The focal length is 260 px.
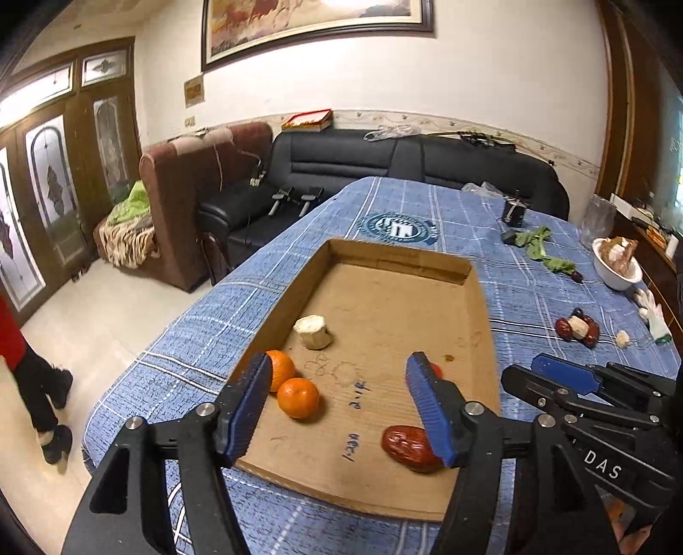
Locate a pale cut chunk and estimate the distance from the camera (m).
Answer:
(313, 332), 0.241 m

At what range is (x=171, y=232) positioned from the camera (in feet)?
4.05

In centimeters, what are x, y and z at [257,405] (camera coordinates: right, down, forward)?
(-3.0, 4.4, 8.6)

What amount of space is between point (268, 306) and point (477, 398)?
0.24m

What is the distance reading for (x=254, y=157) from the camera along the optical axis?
1540 mm

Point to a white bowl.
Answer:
(617, 265)

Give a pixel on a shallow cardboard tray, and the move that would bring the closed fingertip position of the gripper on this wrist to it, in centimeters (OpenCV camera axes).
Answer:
[397,261], offset (7.9, -7.1, 22.2)

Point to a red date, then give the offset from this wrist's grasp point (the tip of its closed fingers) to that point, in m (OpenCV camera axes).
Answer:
(408, 446), offset (0.047, 0.074, 0.021)

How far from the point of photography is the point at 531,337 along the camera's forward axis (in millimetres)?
260

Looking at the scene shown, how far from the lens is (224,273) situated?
1.48 meters

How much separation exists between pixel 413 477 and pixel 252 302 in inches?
9.86

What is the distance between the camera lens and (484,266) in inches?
14.75

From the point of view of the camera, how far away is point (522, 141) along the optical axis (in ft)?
3.64

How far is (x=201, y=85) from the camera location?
5.229 feet

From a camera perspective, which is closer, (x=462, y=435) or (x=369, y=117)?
(x=462, y=435)

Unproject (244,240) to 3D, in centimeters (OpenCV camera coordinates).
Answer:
(-47.4, -23.3, 122.5)

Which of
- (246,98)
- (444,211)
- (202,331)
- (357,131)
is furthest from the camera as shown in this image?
(246,98)

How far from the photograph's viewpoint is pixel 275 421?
0.624 feet

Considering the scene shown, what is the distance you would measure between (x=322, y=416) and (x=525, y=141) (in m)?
1.75

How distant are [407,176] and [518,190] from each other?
0.63 m

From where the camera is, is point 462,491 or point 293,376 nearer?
point 462,491
